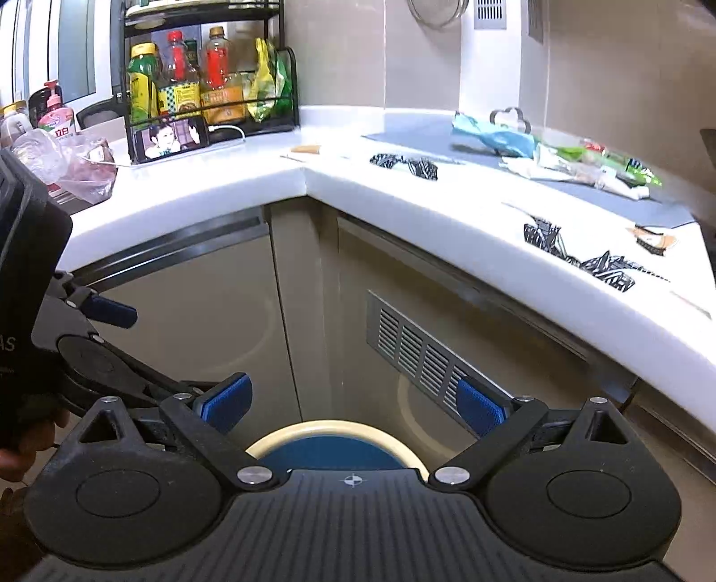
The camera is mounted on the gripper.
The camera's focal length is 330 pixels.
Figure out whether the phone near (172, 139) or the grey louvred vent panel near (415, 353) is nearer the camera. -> The grey louvred vent panel.
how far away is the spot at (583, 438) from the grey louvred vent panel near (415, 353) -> About 30.5 cm.
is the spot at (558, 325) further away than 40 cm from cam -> Nope.
